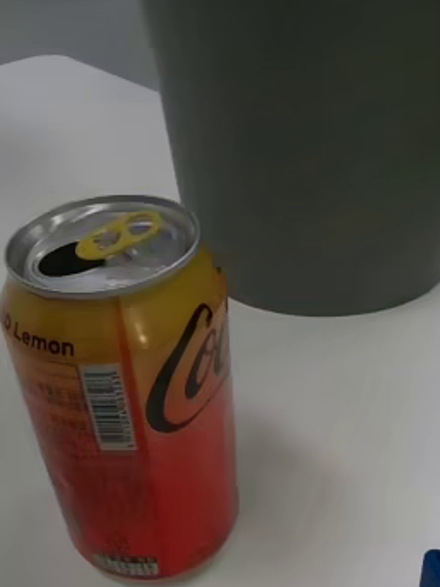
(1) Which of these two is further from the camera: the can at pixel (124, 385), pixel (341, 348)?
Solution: pixel (341, 348)
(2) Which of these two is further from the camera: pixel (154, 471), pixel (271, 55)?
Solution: pixel (271, 55)
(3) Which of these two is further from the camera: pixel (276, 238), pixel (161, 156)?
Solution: pixel (161, 156)
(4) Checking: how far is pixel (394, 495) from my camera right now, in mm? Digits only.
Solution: 261
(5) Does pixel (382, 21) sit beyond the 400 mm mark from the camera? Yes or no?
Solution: no
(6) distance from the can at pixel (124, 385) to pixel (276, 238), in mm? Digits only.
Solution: 184
